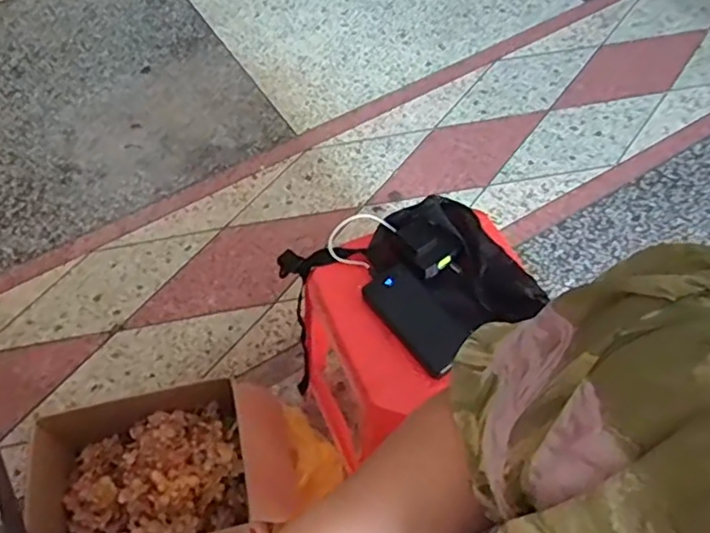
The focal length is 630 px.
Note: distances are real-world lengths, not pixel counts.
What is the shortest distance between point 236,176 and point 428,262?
0.956m

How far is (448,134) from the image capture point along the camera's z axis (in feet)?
5.671

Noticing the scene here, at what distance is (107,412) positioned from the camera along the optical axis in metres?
1.114

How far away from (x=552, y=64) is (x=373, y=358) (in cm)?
138.9

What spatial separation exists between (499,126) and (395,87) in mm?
329

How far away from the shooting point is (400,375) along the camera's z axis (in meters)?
0.813

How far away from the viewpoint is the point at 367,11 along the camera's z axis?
2061mm

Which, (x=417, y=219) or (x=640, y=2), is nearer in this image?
(x=417, y=219)

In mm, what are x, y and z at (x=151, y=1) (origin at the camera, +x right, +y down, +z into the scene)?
(-694, -902, 2157)

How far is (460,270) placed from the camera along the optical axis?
0.863 meters

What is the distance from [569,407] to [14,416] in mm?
1362

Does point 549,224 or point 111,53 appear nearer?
point 549,224

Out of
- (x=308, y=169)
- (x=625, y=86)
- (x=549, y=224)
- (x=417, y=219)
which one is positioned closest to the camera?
(x=417, y=219)

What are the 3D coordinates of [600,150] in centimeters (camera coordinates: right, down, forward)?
(64.8, -30.7, 167.4)

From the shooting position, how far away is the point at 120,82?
1.931 m

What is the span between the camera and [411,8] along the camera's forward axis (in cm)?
208.1

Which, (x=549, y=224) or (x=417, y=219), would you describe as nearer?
(x=417, y=219)

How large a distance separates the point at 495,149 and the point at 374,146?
323 millimetres

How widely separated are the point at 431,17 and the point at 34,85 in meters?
1.258

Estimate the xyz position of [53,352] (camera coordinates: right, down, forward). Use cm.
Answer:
(-67.2, 19.1, 141.3)

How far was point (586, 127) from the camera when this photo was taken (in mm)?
1712

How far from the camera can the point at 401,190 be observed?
5.271 ft

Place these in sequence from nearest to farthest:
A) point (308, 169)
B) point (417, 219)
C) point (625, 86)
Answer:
point (417, 219) → point (308, 169) → point (625, 86)
